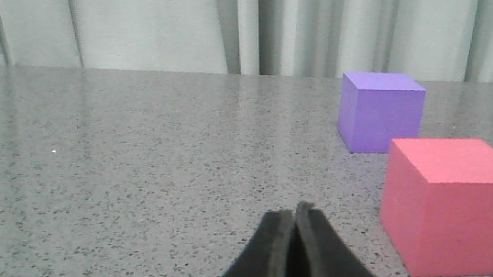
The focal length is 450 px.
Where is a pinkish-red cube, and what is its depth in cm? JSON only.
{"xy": [457, 204], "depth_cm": 23.4}
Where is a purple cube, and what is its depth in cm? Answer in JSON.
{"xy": [381, 105], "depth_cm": 38.8}
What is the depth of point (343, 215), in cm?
30.5
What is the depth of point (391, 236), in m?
0.279
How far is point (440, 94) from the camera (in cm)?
60.1
